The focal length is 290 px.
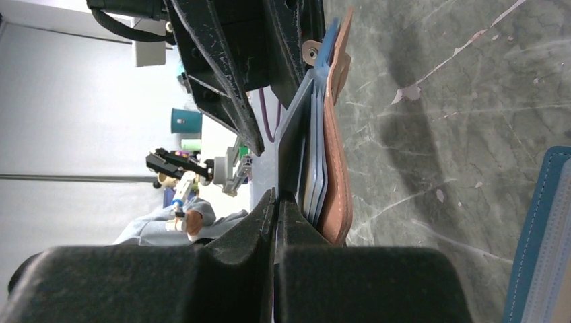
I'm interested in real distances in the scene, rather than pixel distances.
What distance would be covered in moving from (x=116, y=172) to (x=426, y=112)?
293.6cm

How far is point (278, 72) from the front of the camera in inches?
7.36

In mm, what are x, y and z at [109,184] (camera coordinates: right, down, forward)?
(-1613, 213, 2578)

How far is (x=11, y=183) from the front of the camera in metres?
2.39

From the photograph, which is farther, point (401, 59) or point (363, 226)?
point (363, 226)

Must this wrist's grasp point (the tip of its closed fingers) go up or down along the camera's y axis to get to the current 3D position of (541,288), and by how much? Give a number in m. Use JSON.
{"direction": "down", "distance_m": 0.034}

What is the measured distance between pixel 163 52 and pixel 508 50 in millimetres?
1081

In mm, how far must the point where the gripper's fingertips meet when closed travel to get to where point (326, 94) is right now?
56

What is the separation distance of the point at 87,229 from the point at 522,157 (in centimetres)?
299.9

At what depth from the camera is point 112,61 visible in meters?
2.85

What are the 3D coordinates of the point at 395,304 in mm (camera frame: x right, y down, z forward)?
(11, 15, 29)

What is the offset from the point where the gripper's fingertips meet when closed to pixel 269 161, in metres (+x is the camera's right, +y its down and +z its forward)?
(-0.041, -0.015, 0.493)

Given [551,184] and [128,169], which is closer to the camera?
[551,184]

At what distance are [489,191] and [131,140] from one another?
9.923 feet

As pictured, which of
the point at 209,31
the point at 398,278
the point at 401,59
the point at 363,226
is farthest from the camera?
the point at 363,226

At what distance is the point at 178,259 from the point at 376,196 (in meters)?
0.24

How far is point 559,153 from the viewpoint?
125 millimetres

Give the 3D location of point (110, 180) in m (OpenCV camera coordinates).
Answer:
(-1.611, 0.183, 2.585)

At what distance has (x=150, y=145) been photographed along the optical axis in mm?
2760

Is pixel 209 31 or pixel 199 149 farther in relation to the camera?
pixel 199 149

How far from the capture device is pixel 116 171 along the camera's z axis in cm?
261.9

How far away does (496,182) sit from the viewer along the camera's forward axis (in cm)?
15.4

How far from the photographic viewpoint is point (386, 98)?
251 mm

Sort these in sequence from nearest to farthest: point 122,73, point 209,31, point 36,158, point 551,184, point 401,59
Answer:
point 551,184
point 209,31
point 401,59
point 36,158
point 122,73

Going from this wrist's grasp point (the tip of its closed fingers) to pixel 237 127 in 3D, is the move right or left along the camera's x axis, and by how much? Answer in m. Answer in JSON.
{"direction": "left", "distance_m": 0.027}

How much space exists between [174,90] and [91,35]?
901mm

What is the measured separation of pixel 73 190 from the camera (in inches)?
98.14
